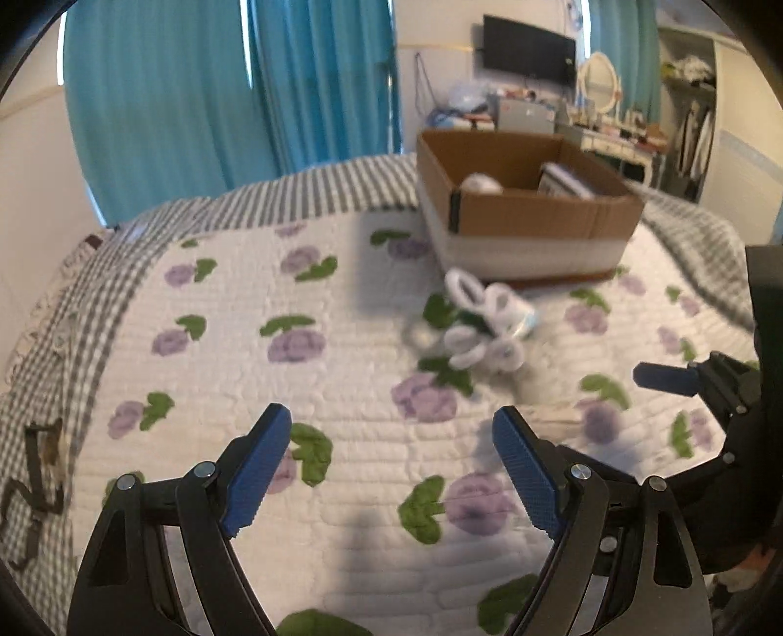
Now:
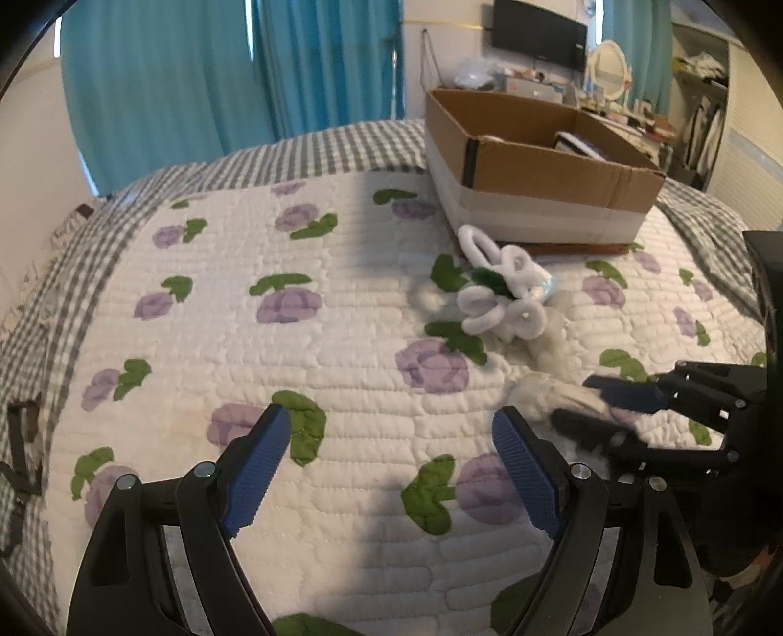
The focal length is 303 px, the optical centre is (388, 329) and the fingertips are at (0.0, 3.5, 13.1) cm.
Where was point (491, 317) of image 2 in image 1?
[474, 354]
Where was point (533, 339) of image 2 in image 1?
[514, 371]
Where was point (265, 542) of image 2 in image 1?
[281, 550]
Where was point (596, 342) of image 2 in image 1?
[577, 368]
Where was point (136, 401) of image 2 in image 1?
[163, 431]
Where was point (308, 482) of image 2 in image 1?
[317, 499]
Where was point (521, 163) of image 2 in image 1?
[502, 209]
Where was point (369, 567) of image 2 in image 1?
[370, 571]
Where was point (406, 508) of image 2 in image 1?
[402, 520]
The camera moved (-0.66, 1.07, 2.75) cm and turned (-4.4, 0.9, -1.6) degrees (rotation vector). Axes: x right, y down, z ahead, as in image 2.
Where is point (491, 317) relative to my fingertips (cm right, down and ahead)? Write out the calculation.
In image 1: (474, 354)
Lens distortion: small
With the camera's turn undone = (474, 354) rotated by (4.4, -0.9, 1.6) degrees = (468, 333)
Parallax in x = 468 - 491 = -23 px
Pixels from centre = 468 - 388 = 80 px
Depth = (focal length * move right - pixels from centre * move ahead) / parallax = (303 * (-0.66) - 80 * 2.75) / (-23) = (-199.98 - 220) / (-23) = -419.98 / (-23) = 18.3 cm
Right of the camera ≈ 6.5 cm
Down from the camera ≈ -0.7 cm
Offset = (right, down, depth) - fingertips = (6.5, -0.7, 18.3) - (0.0, 3.5, 13.1) = (6.5, -4.2, 5.2) cm
If I closed now, would that point be between the fingertips? no
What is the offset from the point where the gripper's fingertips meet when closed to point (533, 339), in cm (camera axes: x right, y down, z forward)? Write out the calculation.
In image 1: (514, 371)
Lens distortion: too large to triangulate
Depth by eye ≈ 18.9 cm
Right of the camera ≈ 9.9 cm
Down from the camera ≈ 0.7 cm
Offset = (right, down, depth) - fingertips = (9.9, 0.7, 18.9) - (0.0, 3.5, 13.1) = (9.9, -2.8, 5.8) cm
If I closed now, would that point be between the fingertips? no
